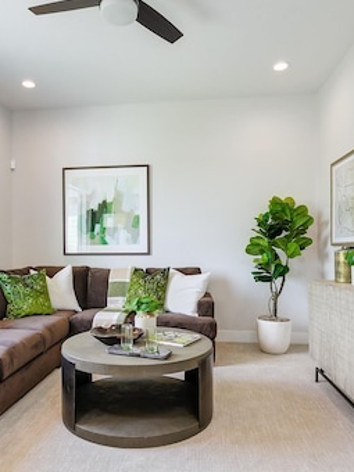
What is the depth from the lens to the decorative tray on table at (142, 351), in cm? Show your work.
Edges: (107, 349), (171, 355)
Physical size across the view: about 39.1 cm
Size in the image = sqrt((171 - 107)^2 + (355 - 349)^2) = 64 px
Focal length: about 390 px
Depth = focal length * physical size / size in the image = 390 * 39.1 / 64 = 238.3 cm
